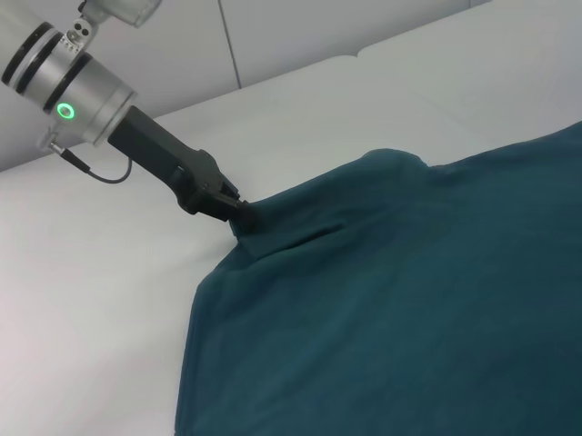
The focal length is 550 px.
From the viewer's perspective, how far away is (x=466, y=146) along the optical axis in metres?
0.564

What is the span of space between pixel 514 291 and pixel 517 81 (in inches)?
13.17

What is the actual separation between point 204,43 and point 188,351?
1.416 ft

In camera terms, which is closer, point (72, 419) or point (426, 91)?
point (72, 419)

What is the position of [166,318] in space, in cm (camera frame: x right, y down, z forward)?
(-10.6, 8.1, 45.1)

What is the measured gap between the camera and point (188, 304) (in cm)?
45.9

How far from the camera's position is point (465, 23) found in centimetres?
80.2

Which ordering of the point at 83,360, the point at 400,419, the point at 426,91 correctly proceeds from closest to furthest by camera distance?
the point at 400,419
the point at 83,360
the point at 426,91

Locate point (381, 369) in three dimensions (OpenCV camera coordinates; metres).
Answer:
(0.058, 0.102, 0.377)

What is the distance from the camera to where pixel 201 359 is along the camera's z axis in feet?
1.348

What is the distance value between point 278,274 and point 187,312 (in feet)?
0.264

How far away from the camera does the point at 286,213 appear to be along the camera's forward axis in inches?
19.73

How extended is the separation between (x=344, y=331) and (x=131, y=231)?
0.259 m

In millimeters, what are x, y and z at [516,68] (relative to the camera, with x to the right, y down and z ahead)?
(264, -182, 671)

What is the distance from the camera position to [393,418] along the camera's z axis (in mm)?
348

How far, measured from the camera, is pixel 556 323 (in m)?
0.380

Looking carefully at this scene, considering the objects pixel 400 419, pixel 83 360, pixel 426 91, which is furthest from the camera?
pixel 426 91

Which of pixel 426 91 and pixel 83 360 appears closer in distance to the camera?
pixel 83 360

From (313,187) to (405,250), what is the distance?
0.350 ft

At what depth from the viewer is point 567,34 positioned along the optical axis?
2.348ft

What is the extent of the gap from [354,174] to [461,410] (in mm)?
243

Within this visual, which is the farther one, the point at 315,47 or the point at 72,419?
the point at 315,47

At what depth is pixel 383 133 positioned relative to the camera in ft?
2.014
